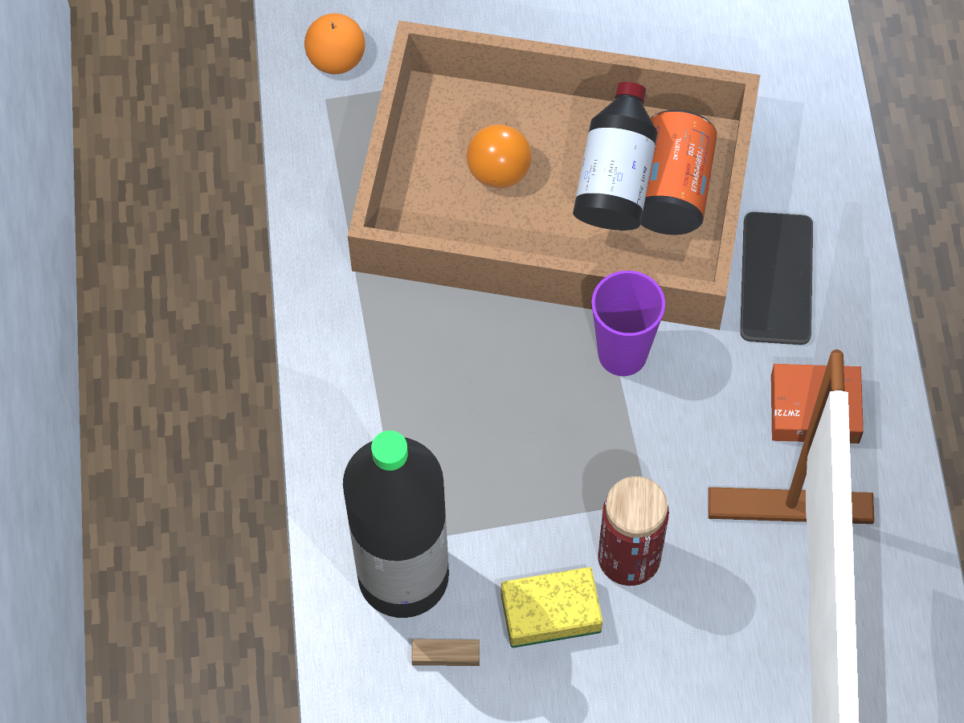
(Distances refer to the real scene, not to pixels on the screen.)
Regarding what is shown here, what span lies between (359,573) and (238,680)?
0.77m

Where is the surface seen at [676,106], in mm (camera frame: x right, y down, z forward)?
(205, -269, 2418)

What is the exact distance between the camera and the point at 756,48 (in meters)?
2.46

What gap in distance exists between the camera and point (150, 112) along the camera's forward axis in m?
3.22

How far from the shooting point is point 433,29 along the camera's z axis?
2.39 m

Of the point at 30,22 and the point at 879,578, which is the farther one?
the point at 30,22

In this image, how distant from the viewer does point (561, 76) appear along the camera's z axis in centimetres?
240.7

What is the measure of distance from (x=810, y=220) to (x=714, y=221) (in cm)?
9.9

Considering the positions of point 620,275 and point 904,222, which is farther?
point 904,222

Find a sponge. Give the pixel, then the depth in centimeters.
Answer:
[551,607], 216.0 centimeters

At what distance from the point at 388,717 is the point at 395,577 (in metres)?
0.15

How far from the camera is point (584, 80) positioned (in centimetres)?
240.6

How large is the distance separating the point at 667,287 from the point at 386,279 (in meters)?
0.29

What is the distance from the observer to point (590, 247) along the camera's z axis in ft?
7.73

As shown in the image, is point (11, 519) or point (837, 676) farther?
point (11, 519)

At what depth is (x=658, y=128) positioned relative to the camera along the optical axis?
2.34m

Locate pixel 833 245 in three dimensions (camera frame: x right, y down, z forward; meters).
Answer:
(0.362, -0.119, 2.359)

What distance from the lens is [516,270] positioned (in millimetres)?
2282
